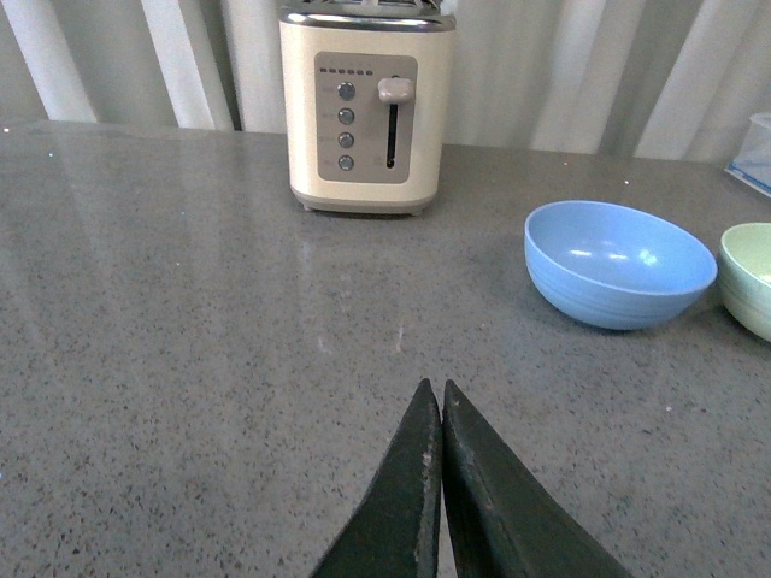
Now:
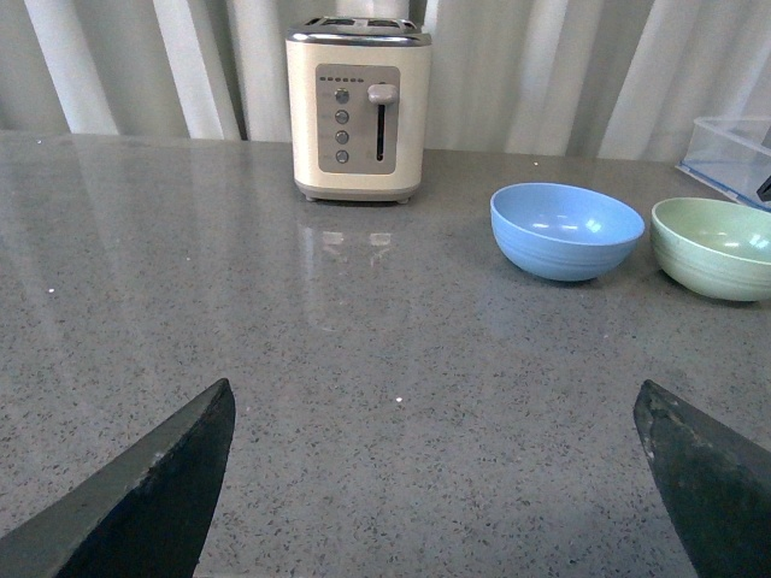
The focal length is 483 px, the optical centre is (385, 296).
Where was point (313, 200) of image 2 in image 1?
[312, 210]
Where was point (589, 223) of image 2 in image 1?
[643, 254]
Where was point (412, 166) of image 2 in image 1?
[428, 174]
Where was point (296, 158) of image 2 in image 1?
[293, 162]
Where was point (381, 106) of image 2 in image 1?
[393, 105]
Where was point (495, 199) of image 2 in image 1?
[530, 222]
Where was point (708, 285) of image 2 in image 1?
out of view
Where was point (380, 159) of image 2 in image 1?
[390, 166]
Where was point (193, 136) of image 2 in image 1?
[180, 125]
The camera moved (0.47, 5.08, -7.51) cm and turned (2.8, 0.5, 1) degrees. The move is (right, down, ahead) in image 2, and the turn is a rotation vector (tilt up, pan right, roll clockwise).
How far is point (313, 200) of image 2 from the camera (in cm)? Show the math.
Match in image 1: (312, 210)
Lens distortion: small
Without the rotation = (312, 210) rotated by (-2.8, -0.5, -1) degrees = (307, 235)
Shift in y = 235 - 200 = 35 px
Pixels from centre = 235 - 296 = -61 px
Depth = (focal length × move down - pixels from centre × move ahead) / shift = (483 × 5.08 - (-61) × (-7.51)) / 35 = (2453.64 - 458.11) / 35 = 1995.53 / 35 = 57.0 cm
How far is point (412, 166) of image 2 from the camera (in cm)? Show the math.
Match in image 1: (428, 174)
Lens distortion: small
Without the rotation = (428, 174) rotated by (-2.8, -0.5, -1) degrees = (421, 198)
Shift in y = 198 - 166 = 32 px
Pixels from centre = 198 - 296 = -98 px
Depth = (focal length × move down - pixels from centre × move ahead) / shift = (483 × 5.08 - (-98) × (-7.51)) / 32 = (2453.64 - 735.98) / 32 = 1717.66 / 32 = 53.7 cm
